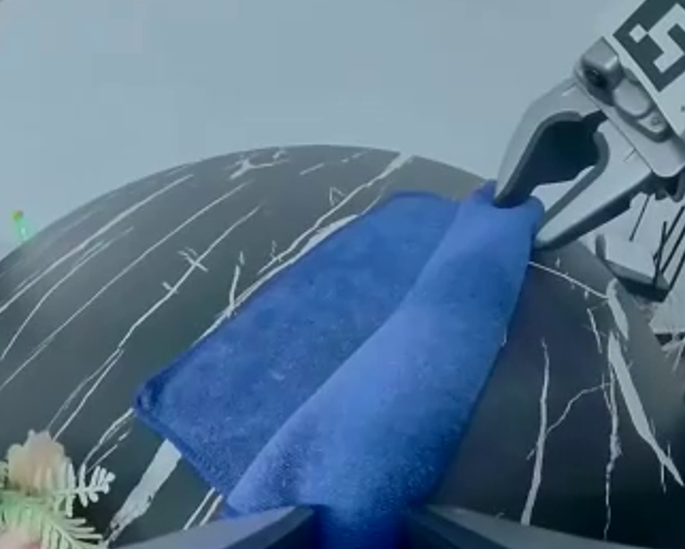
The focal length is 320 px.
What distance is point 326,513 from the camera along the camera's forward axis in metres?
0.09

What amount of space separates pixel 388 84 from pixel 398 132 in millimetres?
118

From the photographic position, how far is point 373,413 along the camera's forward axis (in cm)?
11.1

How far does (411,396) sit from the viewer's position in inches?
4.56

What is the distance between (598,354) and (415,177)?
274 mm

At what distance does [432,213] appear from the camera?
284 mm

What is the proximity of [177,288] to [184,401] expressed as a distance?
0.11 m

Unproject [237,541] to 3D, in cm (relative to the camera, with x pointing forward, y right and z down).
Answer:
(5.6, -2.6, 6.1)

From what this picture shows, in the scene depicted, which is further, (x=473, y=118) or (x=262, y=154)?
(x=473, y=118)

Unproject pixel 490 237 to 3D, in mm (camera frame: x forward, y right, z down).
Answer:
(214, 101, -29)

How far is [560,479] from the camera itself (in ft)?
0.33

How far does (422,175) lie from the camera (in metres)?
0.37

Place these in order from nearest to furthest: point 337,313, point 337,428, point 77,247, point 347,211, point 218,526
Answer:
point 218,526 < point 337,428 < point 337,313 < point 347,211 < point 77,247

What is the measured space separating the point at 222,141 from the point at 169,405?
2.746 feet

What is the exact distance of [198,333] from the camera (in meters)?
0.19

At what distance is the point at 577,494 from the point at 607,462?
0.02 metres

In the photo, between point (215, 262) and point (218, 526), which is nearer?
point (218, 526)

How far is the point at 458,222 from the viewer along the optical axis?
26.1 centimetres

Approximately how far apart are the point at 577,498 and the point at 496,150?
0.85m

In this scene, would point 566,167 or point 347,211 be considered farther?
point 347,211

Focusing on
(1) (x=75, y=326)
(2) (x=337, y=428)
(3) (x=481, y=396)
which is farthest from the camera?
(1) (x=75, y=326)

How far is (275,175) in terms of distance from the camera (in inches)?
16.50

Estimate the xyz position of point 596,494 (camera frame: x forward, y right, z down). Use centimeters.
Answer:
(9.0, 10.8, 8.6)
